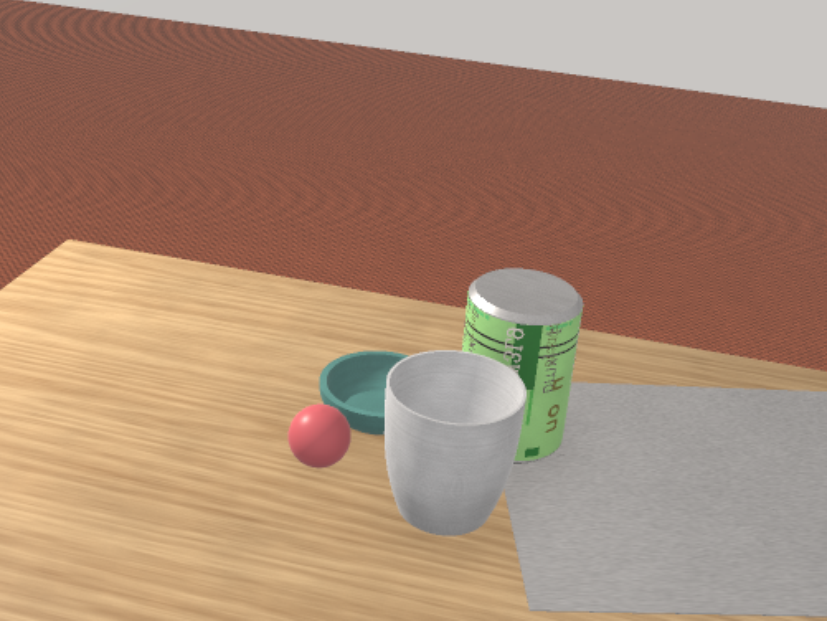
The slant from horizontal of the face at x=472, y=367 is 90 degrees.
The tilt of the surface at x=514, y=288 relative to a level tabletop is 0 degrees.
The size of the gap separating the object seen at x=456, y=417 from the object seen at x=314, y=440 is 32 millimetres.
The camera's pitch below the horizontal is 28 degrees.
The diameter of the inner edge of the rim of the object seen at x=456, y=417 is 78 millimetres.
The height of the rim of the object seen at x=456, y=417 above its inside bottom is 80 millimetres.
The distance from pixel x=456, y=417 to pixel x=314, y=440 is 90 millimetres.
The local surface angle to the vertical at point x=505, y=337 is 0 degrees.
